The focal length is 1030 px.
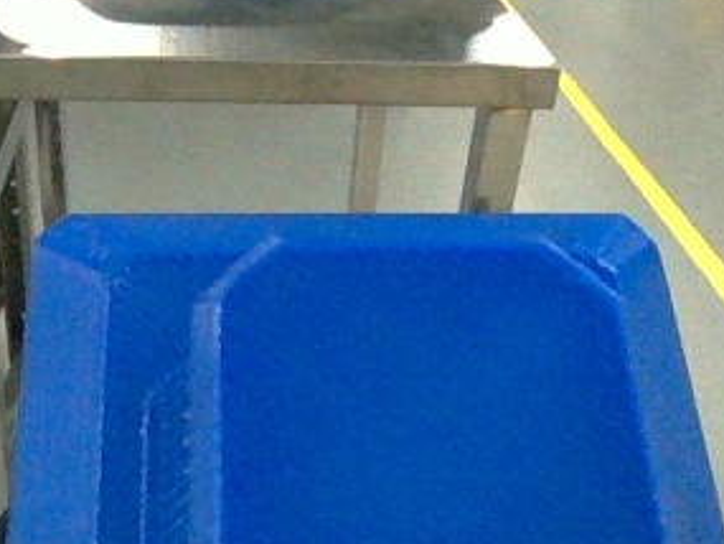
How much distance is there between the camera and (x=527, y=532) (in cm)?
6.4

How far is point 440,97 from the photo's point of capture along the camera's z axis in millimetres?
889

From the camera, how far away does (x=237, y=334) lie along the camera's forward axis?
2.49 inches

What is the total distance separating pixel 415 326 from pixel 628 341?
1.4 cm

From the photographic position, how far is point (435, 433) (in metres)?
0.07

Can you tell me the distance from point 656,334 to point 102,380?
3.6 cm

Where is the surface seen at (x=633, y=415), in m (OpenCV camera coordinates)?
(0.017, 0.009, 0.066)

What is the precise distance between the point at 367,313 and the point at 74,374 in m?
0.02

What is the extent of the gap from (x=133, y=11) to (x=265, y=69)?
0.17 meters

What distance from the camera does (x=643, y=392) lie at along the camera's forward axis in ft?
0.22

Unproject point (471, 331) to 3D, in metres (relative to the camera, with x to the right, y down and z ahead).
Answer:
(0.007, 0.004, 0.068)

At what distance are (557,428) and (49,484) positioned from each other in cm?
3.2

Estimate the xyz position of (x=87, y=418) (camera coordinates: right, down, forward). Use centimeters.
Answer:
(-1.7, 0.9, 6.3)

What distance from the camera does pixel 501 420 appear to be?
0.219ft

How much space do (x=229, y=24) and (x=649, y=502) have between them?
35.80 inches

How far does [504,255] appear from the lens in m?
0.07

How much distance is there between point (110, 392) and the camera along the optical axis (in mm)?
64

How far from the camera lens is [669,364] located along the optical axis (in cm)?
6.9
